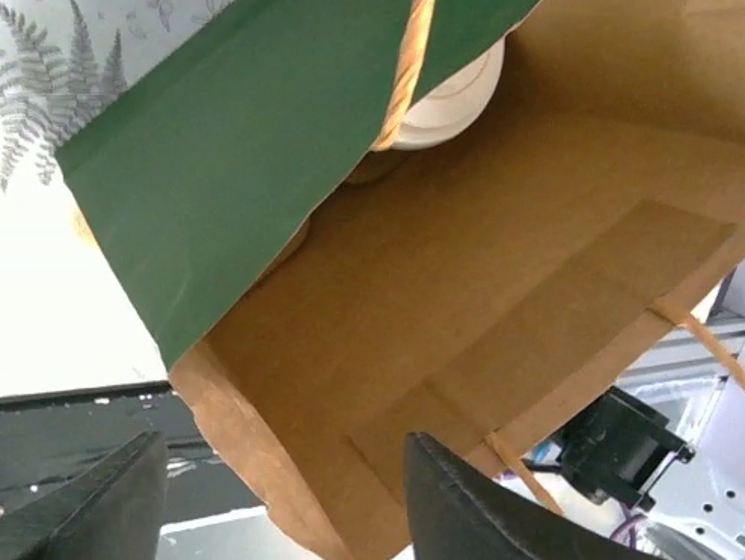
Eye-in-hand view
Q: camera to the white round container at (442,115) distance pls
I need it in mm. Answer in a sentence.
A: The distance from the camera to the white round container at (442,115) comes out to 294 millimeters.
